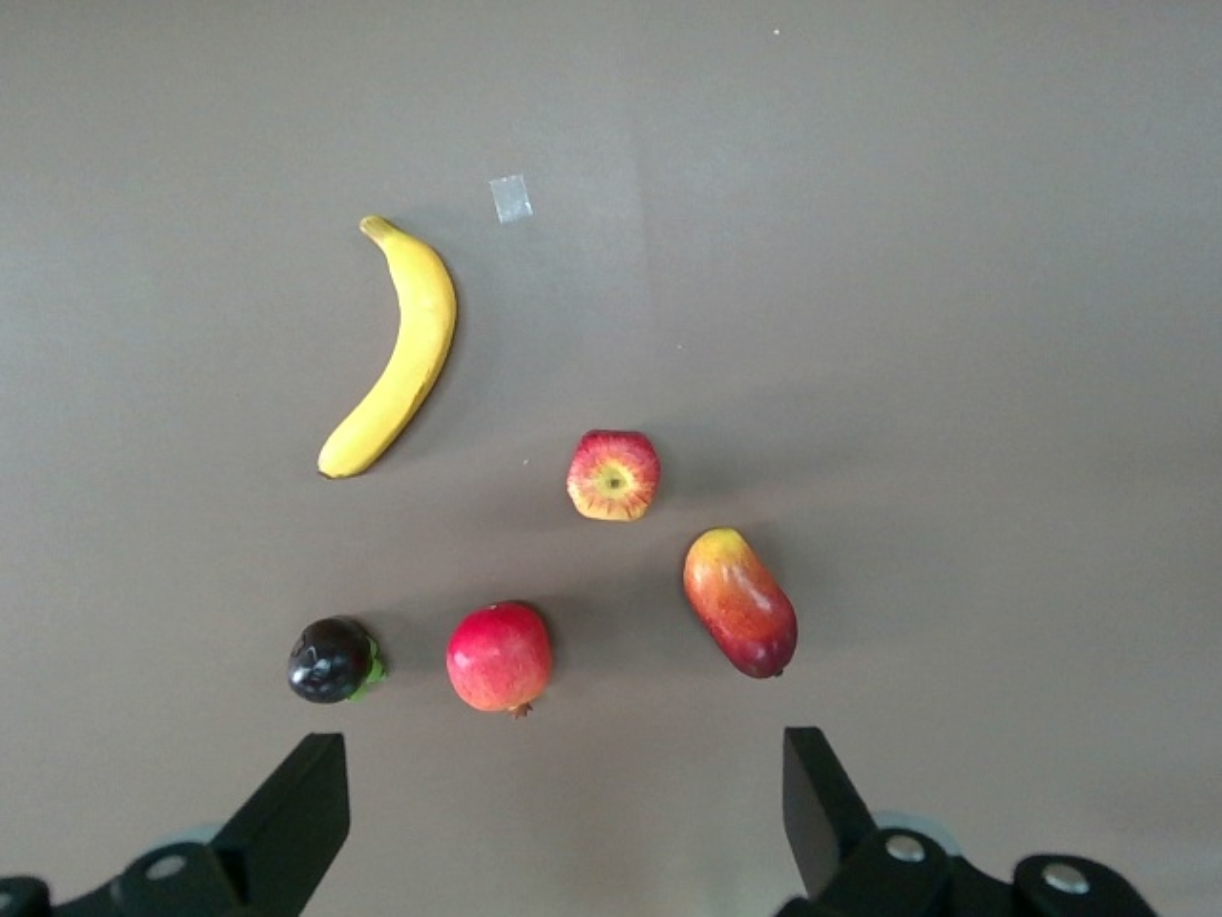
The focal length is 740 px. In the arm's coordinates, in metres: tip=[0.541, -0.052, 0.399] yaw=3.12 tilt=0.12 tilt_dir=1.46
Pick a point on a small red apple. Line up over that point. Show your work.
Small red apple: at (613, 472)
Going straight down, the gripper lands at: (607, 452)
Offset right in the picture ≈ 0.004 m
Offset up in the picture ≈ -0.014 m
Picture right, in the arm's axes = (cos(yaw), sin(yaw)) = (cos(3.12), sin(3.12)) = (-1.000, 0.022)
Picture up, in the arm's axes = (-sin(yaw), cos(yaw)) = (-0.022, -1.000)
Move = offset right × picture right + offset up × picture up = 0.004 × (-1.000, 0.022) + (-0.014) × (-0.022, -1.000) = (-0.004, 0.014) m
Goal = tip + move = (0.541, -0.052) + (-0.004, 0.014) = (0.537, -0.038) m
Length of the move = √((-0.004)² + 0.014²) = 0.015 m
Already lined up (within 0.02 m)? 0.015 < 0.02, so yes
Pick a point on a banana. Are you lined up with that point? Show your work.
Banana: at (401, 390)
Going straight down, the gripper lands at: (607, 452)
Offset right in the picture ≈ -0.145 m
Offset up in the picture ≈ 0.043 m
Picture right, in the arm's axes = (cos(yaw), sin(yaw)) = (cos(3.12), sin(3.12)) = (-1.000, 0.022)
Picture up, in the arm's axes = (-sin(yaw), cos(yaw)) = (-0.022, -1.000)
Move = offset right × picture right + offset up × picture up = -0.145 × (-1.000, 0.022) + 0.043 × (-0.022, -1.000) = (0.144, -0.046) m
Goal = tip + move = (0.541, -0.052) + (0.144, -0.046) = (0.685, -0.098) m
Length of the move = √(0.144² + (-0.046)²) = 0.151 m
Lined up (within 0.02 m)? 0.151 ≥ 0.02, so no
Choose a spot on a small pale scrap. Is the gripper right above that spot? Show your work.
Small pale scrap: at (510, 199)
Going straight down, the gripper lands at: (607, 452)
Offset right in the picture ≈ -0.066 m
Offset up in the picture ≈ 0.174 m
Picture right, in the arm's axes = (cos(yaw), sin(yaw)) = (cos(3.12), sin(3.12)) = (-1.000, 0.022)
Picture up, in the arm's axes = (-sin(yaw), cos(yaw)) = (-0.022, -1.000)
Move = offset right × picture right + offset up × picture up = -0.066 × (-1.000, 0.022) + 0.174 × (-0.022, -1.000) = (0.062, -0.175) m
Goal = tip + move = (0.541, -0.052) + (0.062, -0.175) = (0.603, -0.227) m
Length of the move = √(0.062² + (-0.175)²) = 0.186 m
Lined up (within 0.02 m)? 0.186 ≥ 0.02, so no
